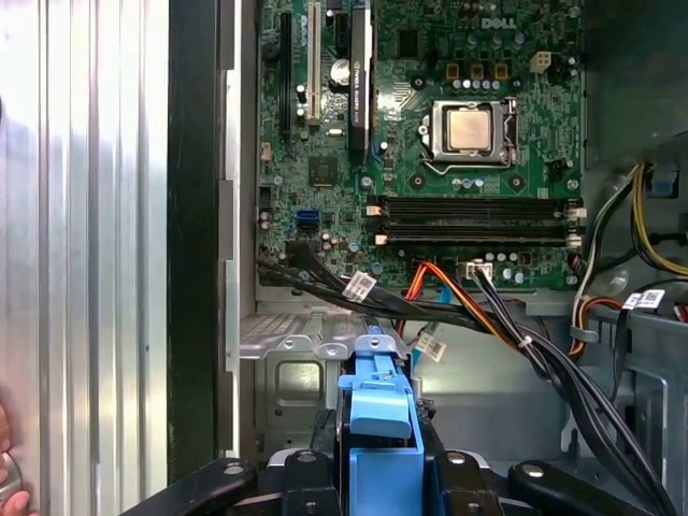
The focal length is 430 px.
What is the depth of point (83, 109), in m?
0.33
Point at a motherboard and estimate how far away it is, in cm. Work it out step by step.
Position in the image: (419, 140)
Edge pixels: (259, 144), (582, 144)
Size in pixels = 582 - 259 = 323 px
True size: about 24.6 cm
Depth = focal length * true size / size in pixels = 430 * 24.6 / 323 = 32.7 cm
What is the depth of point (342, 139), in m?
0.32
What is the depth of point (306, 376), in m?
0.34
